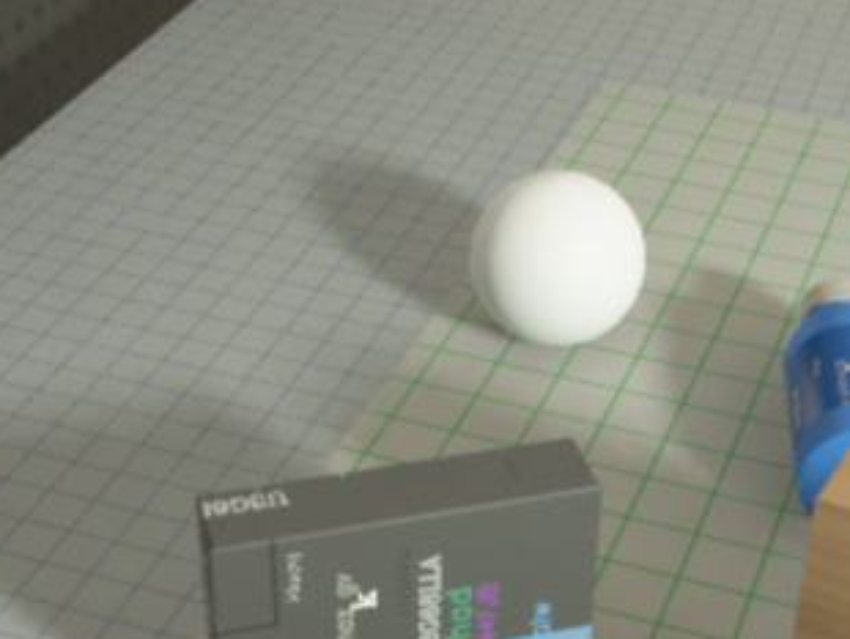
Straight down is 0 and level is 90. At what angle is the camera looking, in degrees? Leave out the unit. 58
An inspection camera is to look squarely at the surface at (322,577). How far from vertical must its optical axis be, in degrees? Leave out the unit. 90
